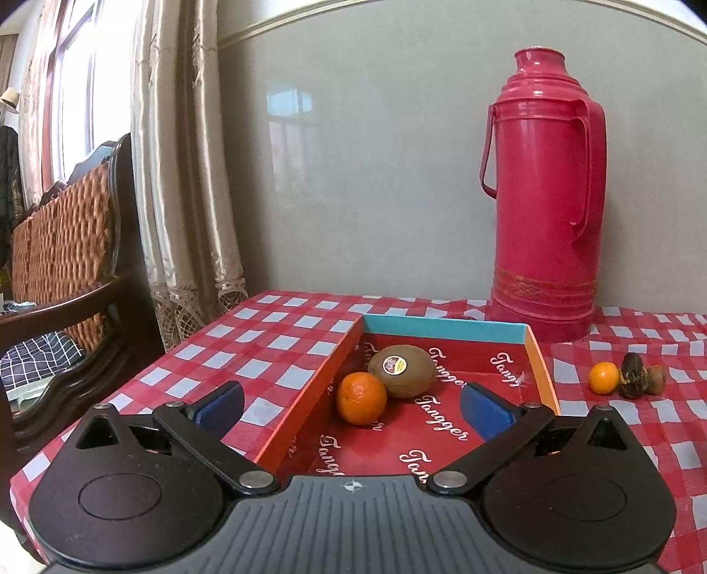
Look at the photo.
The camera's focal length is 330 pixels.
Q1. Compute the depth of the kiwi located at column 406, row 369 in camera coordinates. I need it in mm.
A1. 267

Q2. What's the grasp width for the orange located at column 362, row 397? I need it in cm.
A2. 3.9

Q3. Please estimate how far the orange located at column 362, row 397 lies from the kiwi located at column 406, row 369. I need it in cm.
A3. 4.6

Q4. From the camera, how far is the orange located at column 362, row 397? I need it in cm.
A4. 24.6

